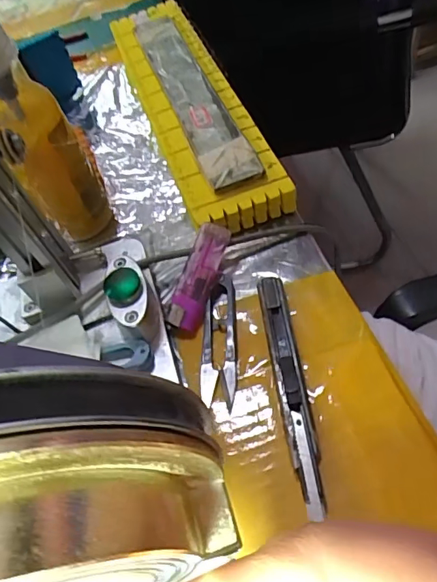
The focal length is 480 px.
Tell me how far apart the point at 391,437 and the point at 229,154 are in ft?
0.803

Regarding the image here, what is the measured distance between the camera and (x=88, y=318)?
33.7 centimetres

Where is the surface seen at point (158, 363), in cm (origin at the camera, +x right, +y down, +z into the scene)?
(-3.8, 4.6, 30.9)

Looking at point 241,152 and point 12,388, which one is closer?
point 12,388

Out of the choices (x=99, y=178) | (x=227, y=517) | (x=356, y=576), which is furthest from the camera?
(x=99, y=178)

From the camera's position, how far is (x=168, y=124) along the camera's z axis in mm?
446

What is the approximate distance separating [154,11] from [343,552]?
595mm

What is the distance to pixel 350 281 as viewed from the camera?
1.244 m

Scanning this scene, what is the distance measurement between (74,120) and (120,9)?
0.211 m

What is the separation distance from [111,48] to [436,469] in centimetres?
55.1

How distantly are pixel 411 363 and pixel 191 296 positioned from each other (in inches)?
7.95

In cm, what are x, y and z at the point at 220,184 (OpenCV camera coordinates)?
(0.2, -8.2, 37.5)

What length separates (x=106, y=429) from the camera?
0.106 metres

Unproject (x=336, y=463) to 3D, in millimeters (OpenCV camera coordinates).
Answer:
(65, 94, 260)

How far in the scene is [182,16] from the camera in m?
0.541

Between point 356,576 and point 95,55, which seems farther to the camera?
point 95,55

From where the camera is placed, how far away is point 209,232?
1.152ft

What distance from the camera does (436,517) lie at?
0.765 ft

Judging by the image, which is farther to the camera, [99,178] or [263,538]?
[99,178]

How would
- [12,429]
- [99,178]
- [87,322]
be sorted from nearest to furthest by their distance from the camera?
[12,429]
[87,322]
[99,178]

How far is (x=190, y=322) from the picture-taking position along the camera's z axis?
0.335 m

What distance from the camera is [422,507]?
0.782 ft

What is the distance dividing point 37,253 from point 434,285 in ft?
1.157
